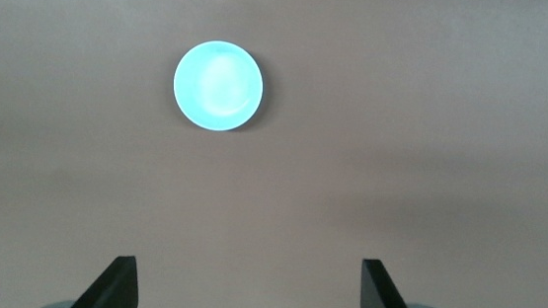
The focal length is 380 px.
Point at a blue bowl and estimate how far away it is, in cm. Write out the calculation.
Position in the image: (217, 85)
Endpoints: (173, 85), (263, 85)
Size in the image = 263 - 173 = 90 px
Physical size ≈ 12.3 cm
Depth = focal length × physical size / size in the image = 380 × 12.3 / 90 = 51.9 cm
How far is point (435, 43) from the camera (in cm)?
54.5
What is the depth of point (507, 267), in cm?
60.1
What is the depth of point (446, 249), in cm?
59.7
